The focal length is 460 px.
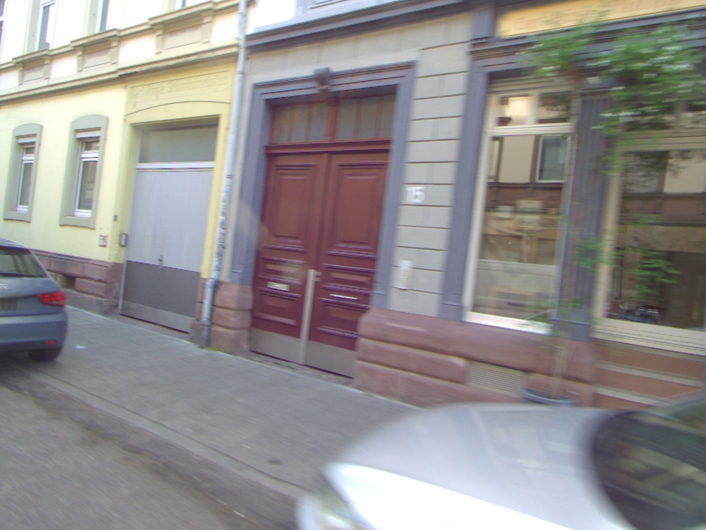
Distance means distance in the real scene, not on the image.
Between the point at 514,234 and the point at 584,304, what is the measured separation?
1.35 m

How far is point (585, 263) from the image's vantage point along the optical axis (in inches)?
178

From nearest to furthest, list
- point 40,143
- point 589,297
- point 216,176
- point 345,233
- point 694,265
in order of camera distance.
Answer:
1. point 589,297
2. point 345,233
3. point 216,176
4. point 694,265
5. point 40,143

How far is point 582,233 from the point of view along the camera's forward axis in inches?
180

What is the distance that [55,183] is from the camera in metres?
9.99

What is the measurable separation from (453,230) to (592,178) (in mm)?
1457

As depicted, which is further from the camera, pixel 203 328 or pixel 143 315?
pixel 143 315

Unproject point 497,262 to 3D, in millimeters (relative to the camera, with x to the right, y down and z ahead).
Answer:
(1805, -27, 5790)

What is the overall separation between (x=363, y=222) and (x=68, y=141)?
741 centimetres

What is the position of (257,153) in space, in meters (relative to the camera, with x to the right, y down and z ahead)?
(-1.44, -1.61, 6.99)

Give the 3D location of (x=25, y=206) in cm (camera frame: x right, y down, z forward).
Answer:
(-784, -134, 1100)

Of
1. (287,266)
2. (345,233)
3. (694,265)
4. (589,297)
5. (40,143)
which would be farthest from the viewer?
(40,143)

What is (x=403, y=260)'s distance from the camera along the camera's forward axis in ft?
18.3

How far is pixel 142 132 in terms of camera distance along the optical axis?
8.87m

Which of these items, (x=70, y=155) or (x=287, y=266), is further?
(x=70, y=155)

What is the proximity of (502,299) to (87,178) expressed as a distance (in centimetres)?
908

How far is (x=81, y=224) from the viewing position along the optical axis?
929cm

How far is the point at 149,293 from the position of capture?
8372mm

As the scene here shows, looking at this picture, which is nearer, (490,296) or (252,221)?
(490,296)

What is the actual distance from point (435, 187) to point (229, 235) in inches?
131

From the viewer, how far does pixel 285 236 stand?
6875mm

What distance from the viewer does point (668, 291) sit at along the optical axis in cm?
834

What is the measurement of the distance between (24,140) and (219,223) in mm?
7114
